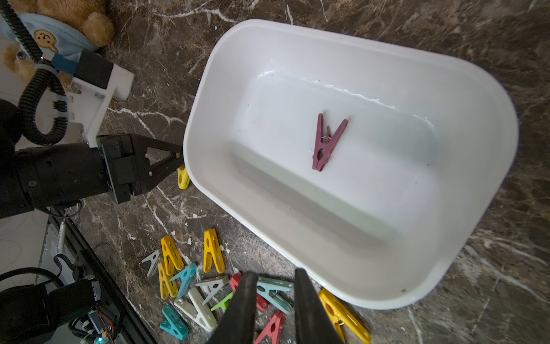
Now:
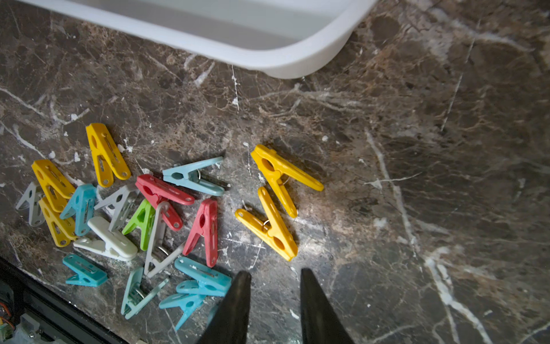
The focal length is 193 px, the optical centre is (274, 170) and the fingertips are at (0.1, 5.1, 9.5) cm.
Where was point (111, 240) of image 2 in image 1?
[201, 311]
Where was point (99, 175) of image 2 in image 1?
[205, 264]
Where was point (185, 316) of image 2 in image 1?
out of view
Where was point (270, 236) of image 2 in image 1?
out of view
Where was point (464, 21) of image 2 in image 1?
[491, 262]
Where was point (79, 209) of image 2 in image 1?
[185, 281]
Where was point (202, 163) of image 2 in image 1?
[280, 287]
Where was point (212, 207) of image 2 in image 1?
[282, 320]
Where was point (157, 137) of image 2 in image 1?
[249, 250]
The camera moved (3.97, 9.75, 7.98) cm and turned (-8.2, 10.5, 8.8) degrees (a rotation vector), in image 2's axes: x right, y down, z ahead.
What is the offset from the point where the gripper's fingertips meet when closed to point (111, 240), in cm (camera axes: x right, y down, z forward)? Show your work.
In image 1: (201, 311)
Lens distortion: small
Without the rotation = (201, 311) rotated by (8.2, -10.5, -8.8) degrees = (188, 293)
Parallax in x = 188 - 111 = 77 px
Pixels from centre = 188 - 274 = -86 px
Depth = (focal length * move right - pixels from centre * move ahead) / parallax = (193 * 3.97 - (-86) * 7.98) / 77 = (766.21 - (-686.28)) / 77 = 1452.49 / 77 = 18.9 cm
Right of the camera ~ -16.1 cm
Down from the camera ~ 6.3 cm
From the fingertips = (right, down, depth) - fingertips = (-16.1, 6.3, 18.9) - (0.1, 5.1, 9.5) = (-16.2, 1.2, 9.4) cm
Is that point where the fingertips would close? no
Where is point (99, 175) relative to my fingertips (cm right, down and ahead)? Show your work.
In image 1: (205, 264)
Lens distortion: small
Without the rotation = (205, 264) rotated by (8.2, -10.5, -8.8) degrees = (182, 250)
Parallax in x = 182 - 99 = 83 px
Pixels from centre = 182 - 274 = -92 px
Depth = (focal length * move right - pixels from centre * move ahead) / parallax = (193 * 3.97 - (-92) * 7.98) / 83 = (766.21 - (-734.16)) / 83 = 1500.37 / 83 = 18.1 cm
Right of the camera = (x - centre x) * depth / focal length = (99 - 274) * 18.1 / 193 = -16.4 cm
Down from the camera = (y - centre y) * depth / focal length = (175 - 170) * 18.1 / 193 = 0.5 cm
From the fingertips = (right, down, depth) - fingertips = (-16.4, 0.5, 18.1) - (0.1, 5.1, 9.5) = (-16.5, -4.6, 8.6) cm
Is that point where the fingertips would close? no
